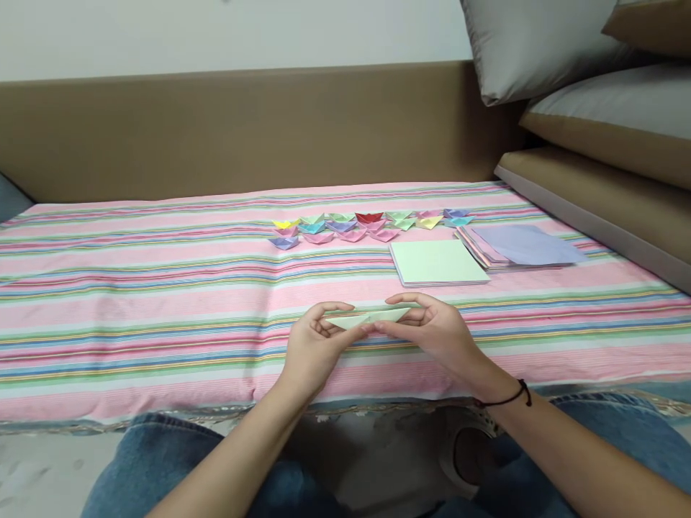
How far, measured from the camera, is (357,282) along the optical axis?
40.4cm

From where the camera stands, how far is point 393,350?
31.1 centimetres

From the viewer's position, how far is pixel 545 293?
380mm

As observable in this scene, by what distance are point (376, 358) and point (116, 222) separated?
777mm

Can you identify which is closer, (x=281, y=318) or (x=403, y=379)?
(x=403, y=379)

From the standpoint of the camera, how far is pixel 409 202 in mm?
598

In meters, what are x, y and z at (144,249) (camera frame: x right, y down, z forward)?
(-0.438, -0.027, 0.487)

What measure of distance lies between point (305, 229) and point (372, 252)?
0.566ft

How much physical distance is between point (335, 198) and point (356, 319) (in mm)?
476

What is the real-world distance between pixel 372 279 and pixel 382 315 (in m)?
0.156

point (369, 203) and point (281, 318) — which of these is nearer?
point (281, 318)

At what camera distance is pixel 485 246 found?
1.415ft

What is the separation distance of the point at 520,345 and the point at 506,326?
0.114ft

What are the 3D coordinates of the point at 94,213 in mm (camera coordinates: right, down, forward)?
(-731, -176, 648)

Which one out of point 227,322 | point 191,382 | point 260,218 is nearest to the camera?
point 191,382

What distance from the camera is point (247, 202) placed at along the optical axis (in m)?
0.650

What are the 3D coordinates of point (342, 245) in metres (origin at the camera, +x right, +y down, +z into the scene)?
(-0.008, -0.037, 0.486)

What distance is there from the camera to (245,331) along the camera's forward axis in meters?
0.339

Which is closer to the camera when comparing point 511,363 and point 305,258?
point 511,363

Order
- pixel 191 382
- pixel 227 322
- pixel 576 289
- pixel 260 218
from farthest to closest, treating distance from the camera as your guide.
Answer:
1. pixel 260 218
2. pixel 576 289
3. pixel 227 322
4. pixel 191 382

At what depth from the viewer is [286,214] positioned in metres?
0.578

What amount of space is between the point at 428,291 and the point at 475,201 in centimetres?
40.3

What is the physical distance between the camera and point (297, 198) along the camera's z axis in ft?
2.133
